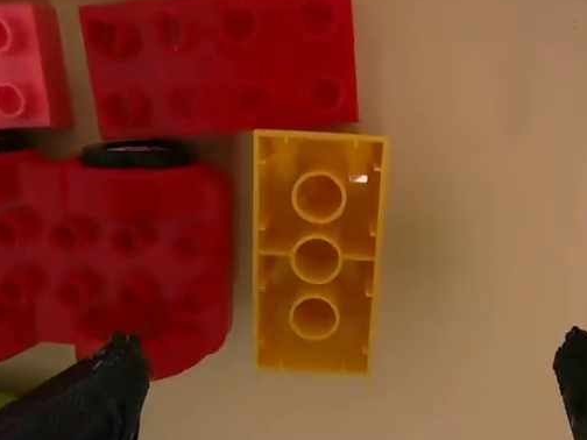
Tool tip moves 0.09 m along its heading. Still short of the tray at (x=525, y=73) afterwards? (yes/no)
No

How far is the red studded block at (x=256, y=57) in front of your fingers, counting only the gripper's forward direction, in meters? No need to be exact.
0.04 m

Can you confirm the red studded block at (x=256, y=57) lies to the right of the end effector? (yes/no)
No

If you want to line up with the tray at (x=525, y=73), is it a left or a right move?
Right

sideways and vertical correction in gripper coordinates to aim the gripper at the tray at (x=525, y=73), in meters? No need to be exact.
Right: 0.05 m, up: 0.05 m

